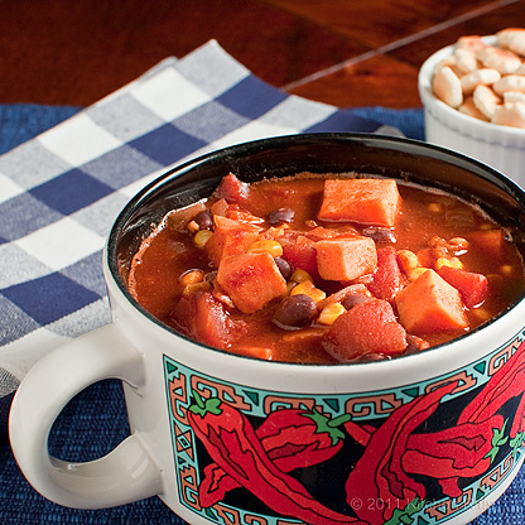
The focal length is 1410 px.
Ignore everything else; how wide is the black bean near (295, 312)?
9 millimetres
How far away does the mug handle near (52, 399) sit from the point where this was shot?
348 millimetres
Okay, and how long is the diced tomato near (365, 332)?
21 millimetres
